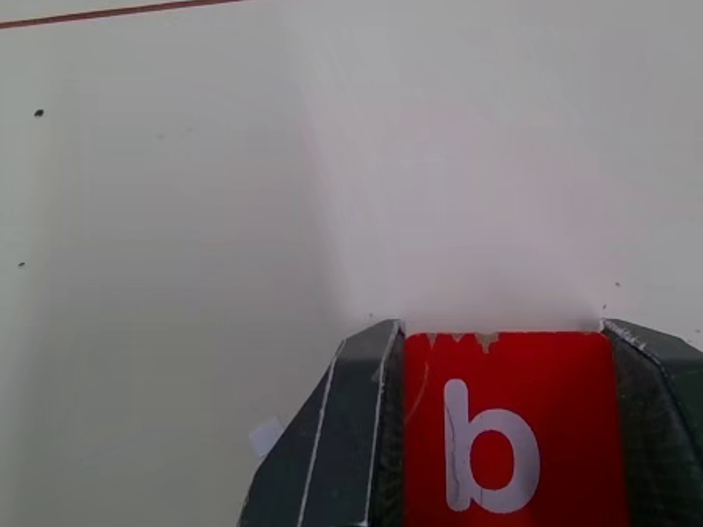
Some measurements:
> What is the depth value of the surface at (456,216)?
It's roughly 116 millimeters from the lens.
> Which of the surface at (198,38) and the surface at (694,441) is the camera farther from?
The farther one is the surface at (198,38).
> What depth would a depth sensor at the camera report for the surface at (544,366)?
Roughly 92 millimeters from the viewpoint.
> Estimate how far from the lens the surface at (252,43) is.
It's about 135 millimeters away.
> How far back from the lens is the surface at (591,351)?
91 millimeters.
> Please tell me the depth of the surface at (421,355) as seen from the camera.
Estimated at 92 millimeters.
